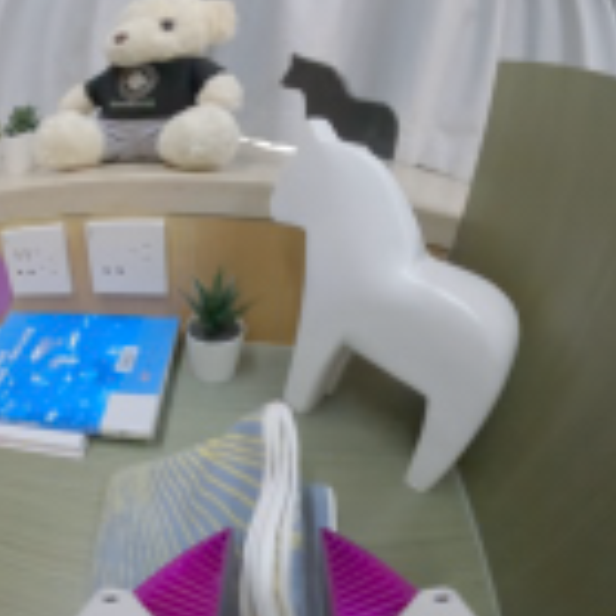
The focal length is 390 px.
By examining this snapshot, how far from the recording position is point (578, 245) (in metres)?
0.220

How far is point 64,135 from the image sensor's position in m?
0.339

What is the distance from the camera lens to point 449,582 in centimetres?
24.0

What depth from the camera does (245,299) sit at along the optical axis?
1.410ft

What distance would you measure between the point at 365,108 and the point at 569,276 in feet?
0.898

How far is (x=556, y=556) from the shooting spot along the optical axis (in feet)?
0.604

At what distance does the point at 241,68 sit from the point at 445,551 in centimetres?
79.6

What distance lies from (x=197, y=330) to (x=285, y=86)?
300 mm

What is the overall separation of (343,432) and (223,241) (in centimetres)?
22.8

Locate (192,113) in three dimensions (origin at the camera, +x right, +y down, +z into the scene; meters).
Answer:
(-0.108, -0.202, 0.343)

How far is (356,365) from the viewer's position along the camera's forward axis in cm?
46.3

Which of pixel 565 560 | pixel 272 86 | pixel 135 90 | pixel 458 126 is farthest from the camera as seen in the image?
pixel 458 126

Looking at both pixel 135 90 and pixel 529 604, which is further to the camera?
pixel 135 90

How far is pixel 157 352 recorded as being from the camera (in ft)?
1.240

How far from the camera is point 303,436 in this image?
355mm

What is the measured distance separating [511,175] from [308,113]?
232 millimetres

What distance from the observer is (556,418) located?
22.7 centimetres

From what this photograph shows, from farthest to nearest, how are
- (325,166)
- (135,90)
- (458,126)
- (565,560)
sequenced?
(458,126) > (135,90) > (325,166) > (565,560)

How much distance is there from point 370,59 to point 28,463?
89.3 cm

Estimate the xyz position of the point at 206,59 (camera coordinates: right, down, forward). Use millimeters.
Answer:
(-106, -298, 371)

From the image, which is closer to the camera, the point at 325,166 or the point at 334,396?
the point at 325,166

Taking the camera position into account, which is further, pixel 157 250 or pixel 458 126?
pixel 458 126

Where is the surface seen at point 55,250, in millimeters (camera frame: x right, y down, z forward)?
(-273, -77, 361)
